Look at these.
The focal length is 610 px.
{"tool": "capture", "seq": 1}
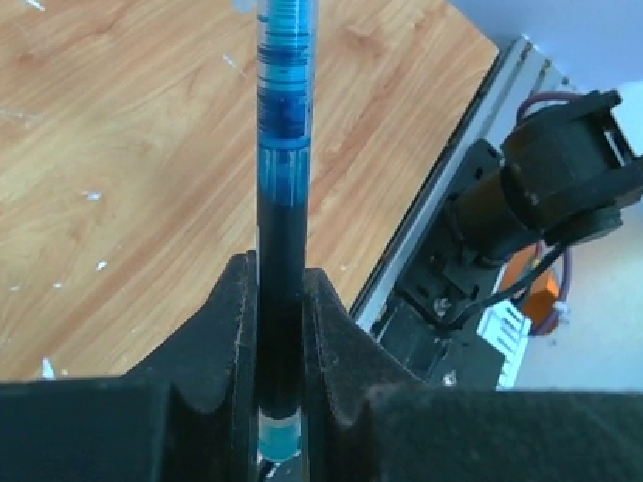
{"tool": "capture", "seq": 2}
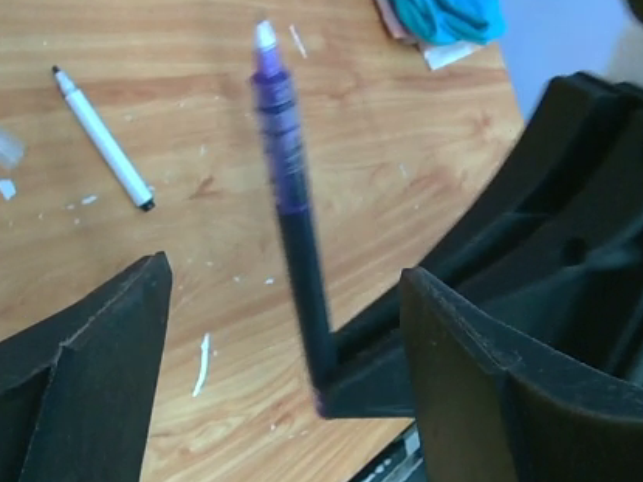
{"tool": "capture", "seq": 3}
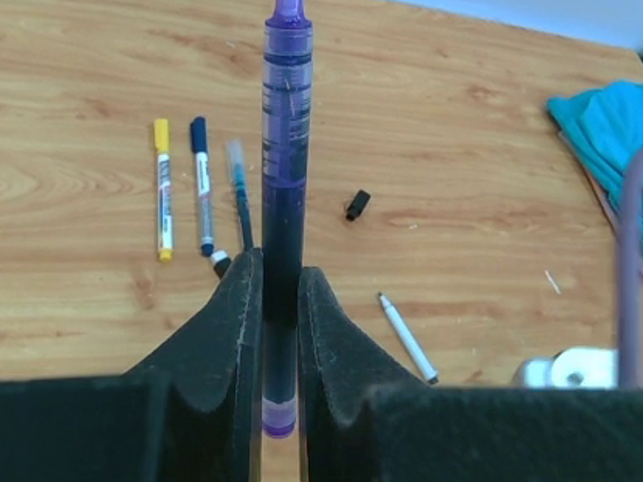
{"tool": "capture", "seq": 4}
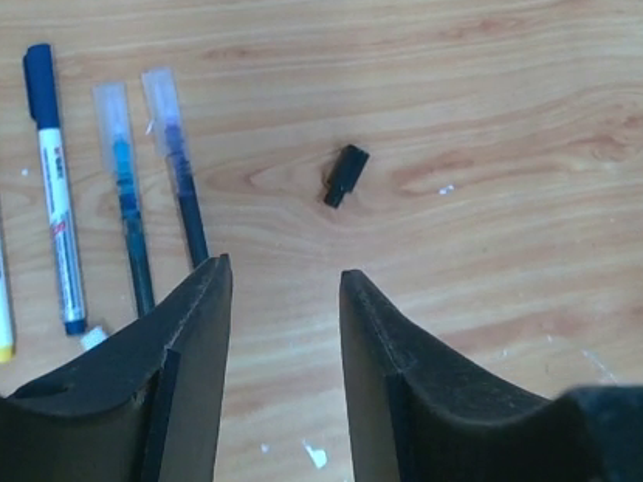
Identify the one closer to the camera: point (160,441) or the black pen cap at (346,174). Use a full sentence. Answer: In the depth comparison of point (160,441) and the black pen cap at (346,174), the closer one is point (160,441).
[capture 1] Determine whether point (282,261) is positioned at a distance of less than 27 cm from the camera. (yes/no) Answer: yes
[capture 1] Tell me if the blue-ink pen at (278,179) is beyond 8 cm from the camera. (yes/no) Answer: yes
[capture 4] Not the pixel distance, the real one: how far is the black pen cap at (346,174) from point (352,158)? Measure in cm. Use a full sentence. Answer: Going straight from the black pen cap at (346,174) to point (352,158) covers 0.9 cm.
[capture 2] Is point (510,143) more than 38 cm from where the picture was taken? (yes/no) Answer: yes
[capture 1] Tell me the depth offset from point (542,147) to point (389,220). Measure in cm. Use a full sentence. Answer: With point (542,147) set to zero depth, point (389,220) sits at 7.7 cm.
